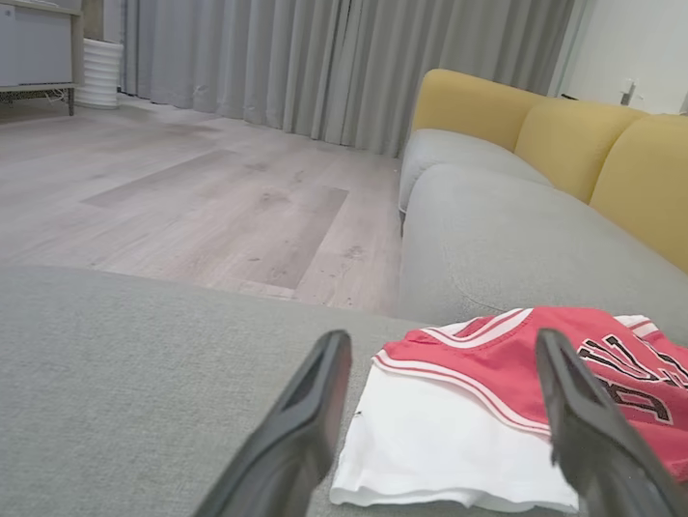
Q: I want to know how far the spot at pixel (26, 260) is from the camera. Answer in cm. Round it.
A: 121 cm
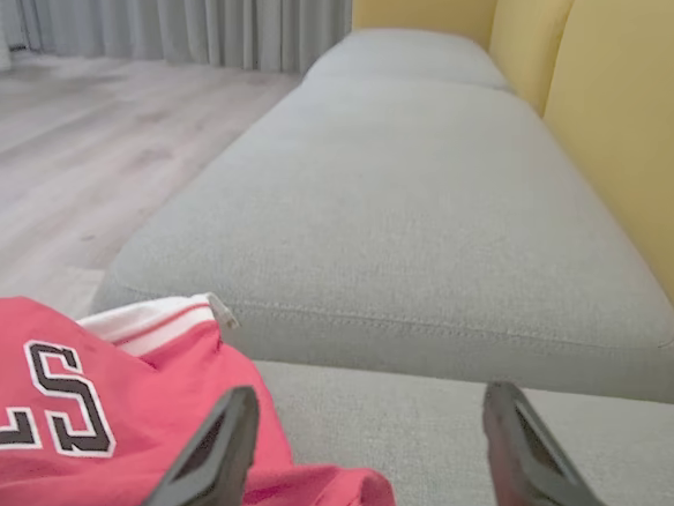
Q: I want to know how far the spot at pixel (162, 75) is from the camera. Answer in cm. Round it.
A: 325 cm
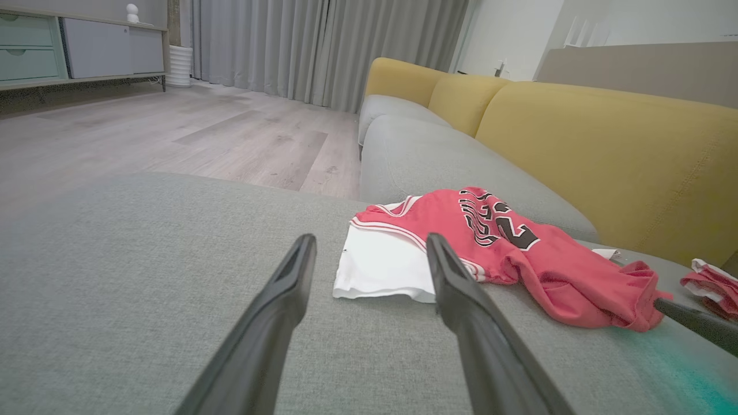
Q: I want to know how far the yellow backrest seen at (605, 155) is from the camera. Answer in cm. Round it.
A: 76 cm
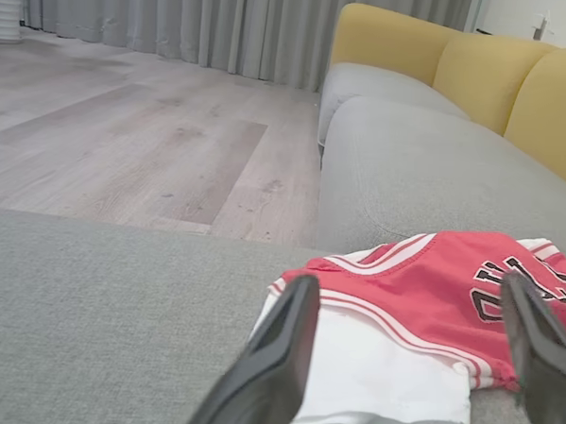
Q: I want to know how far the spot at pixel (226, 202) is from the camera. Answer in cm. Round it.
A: 144 cm
